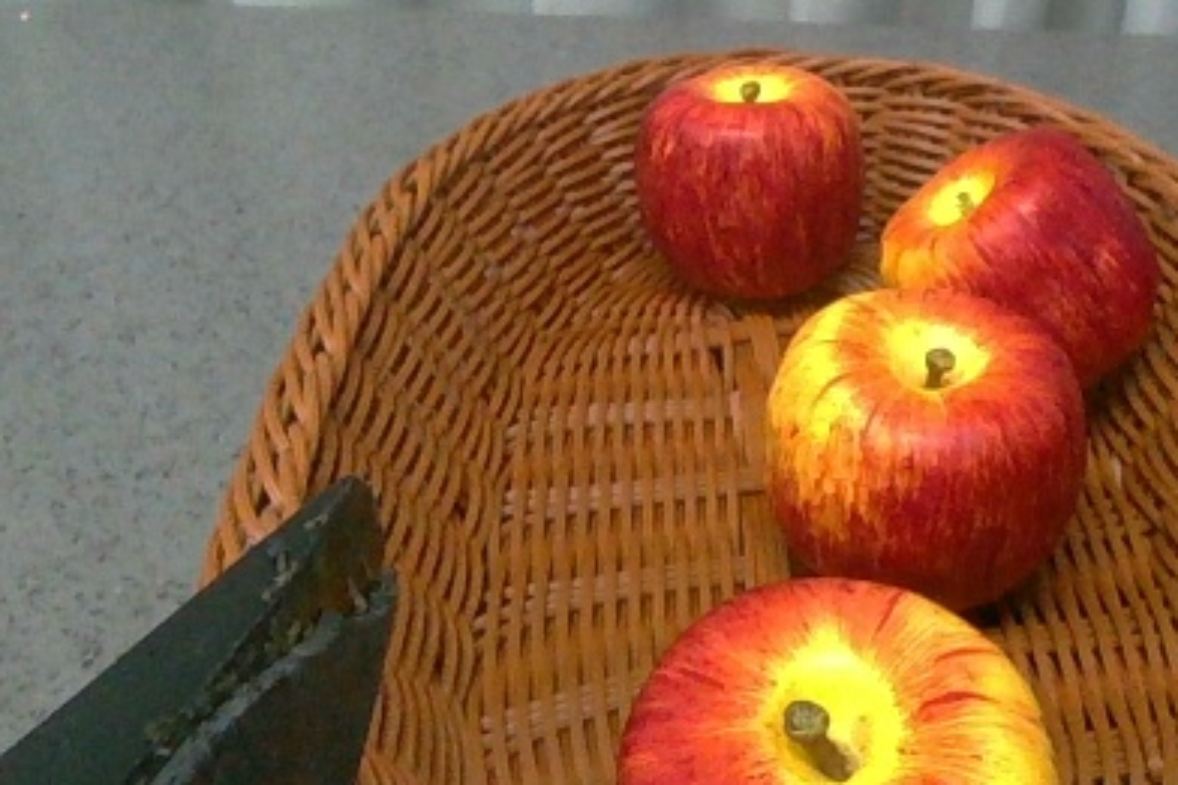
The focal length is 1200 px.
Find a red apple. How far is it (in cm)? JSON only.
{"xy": [749, 145], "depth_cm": 34.1}
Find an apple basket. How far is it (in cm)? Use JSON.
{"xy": [545, 407], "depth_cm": 33.8}
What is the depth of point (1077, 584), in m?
0.283
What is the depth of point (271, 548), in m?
0.085
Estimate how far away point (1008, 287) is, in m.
0.289
